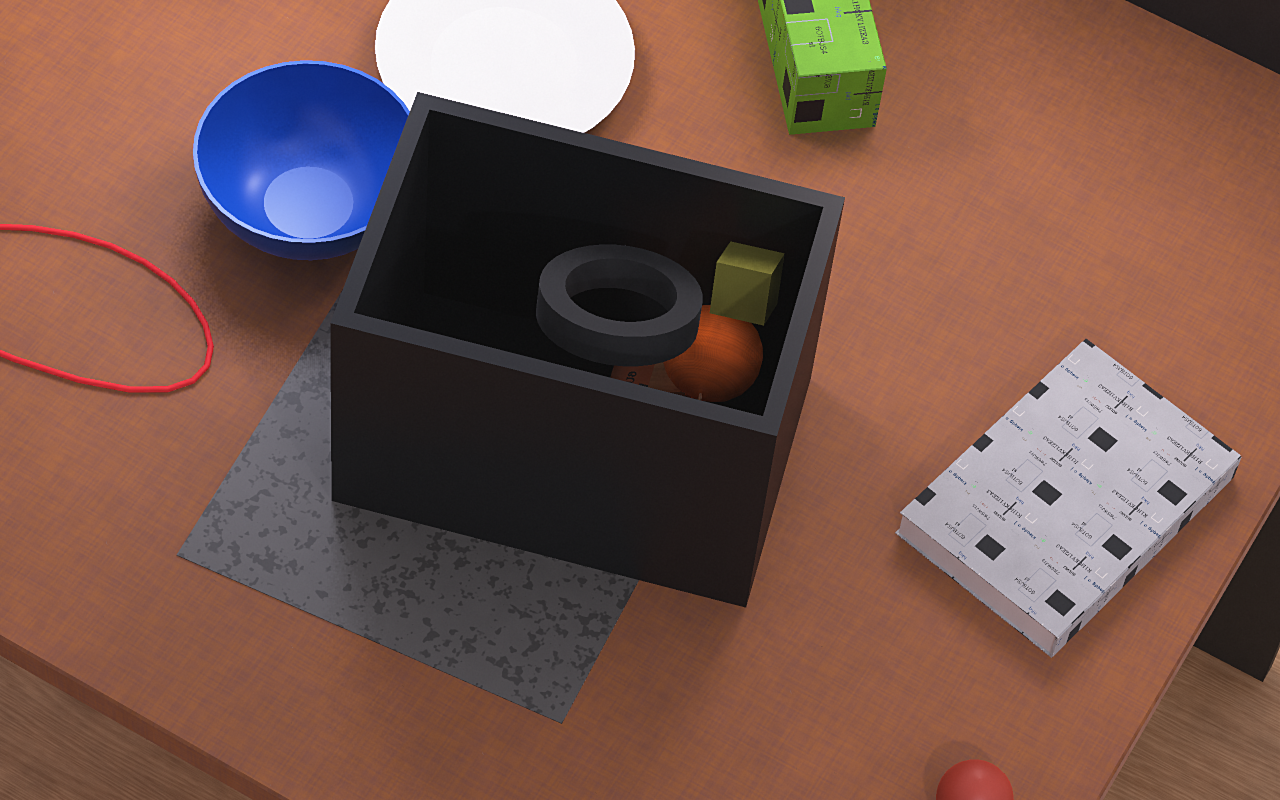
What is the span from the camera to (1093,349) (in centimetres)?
265.3

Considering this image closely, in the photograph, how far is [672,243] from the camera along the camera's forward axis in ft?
8.346

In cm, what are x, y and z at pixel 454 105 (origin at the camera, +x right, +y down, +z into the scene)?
(-12.6, -20.0, 249.3)

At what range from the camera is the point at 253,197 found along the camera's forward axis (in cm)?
270.4

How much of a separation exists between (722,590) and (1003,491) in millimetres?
215

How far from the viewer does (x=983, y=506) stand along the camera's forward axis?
257.3 centimetres

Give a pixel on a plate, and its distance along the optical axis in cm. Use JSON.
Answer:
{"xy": [510, 56], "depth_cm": 279.7}

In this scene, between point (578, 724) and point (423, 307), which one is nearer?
point (578, 724)

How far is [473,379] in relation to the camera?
7.873 ft

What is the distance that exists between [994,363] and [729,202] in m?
0.292

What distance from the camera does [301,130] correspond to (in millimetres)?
2727

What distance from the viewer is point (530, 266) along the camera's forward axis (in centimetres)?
261.0

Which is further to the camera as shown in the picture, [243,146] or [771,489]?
[243,146]

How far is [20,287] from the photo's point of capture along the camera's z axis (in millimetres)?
2655

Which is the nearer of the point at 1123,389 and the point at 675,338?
the point at 675,338

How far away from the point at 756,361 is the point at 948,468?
0.592 feet

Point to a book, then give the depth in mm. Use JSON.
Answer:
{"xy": [1068, 496], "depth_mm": 2582}

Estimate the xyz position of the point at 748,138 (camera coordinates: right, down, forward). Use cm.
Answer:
(8.2, -19.8, 277.4)

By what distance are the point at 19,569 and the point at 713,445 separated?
0.501 metres
